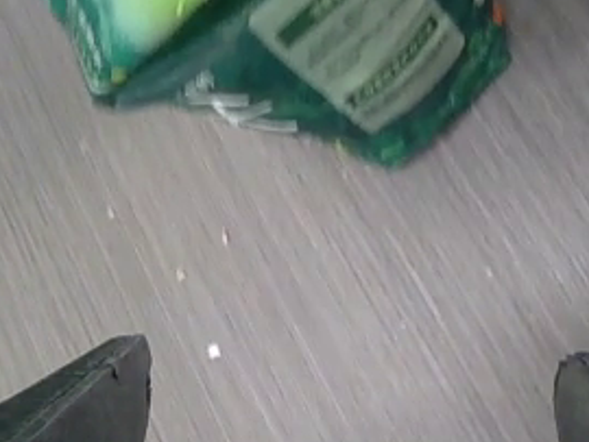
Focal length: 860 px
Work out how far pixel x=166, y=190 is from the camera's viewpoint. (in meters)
about 0.374 m
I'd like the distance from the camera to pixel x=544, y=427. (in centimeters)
about 29.3 cm
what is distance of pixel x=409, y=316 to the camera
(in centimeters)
about 31.9 cm
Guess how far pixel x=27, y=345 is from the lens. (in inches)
about 15.9 in
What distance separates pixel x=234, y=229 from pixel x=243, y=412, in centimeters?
about 7.5 cm
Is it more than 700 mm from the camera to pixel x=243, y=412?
no
